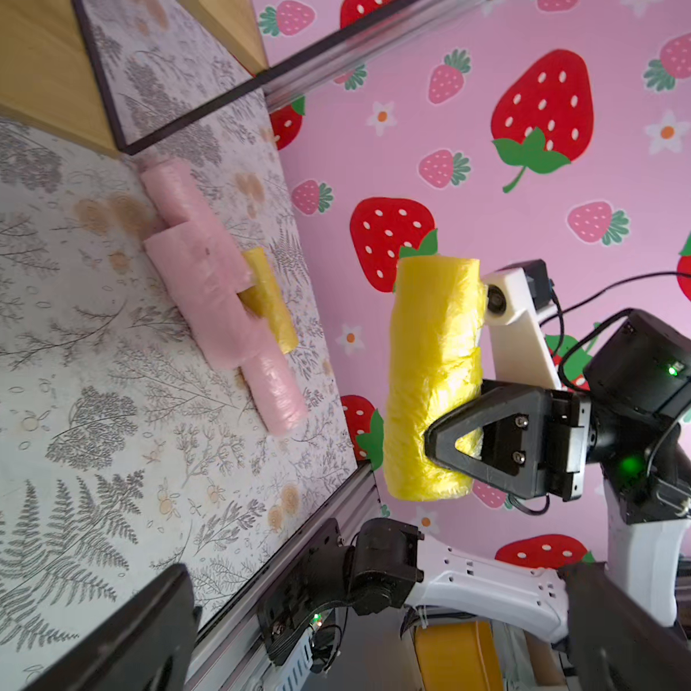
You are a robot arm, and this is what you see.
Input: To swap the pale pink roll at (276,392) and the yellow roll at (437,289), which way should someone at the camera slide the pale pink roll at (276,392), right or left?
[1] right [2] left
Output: [1] right
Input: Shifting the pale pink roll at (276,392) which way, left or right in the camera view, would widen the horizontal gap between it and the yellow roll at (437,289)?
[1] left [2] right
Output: [1] left
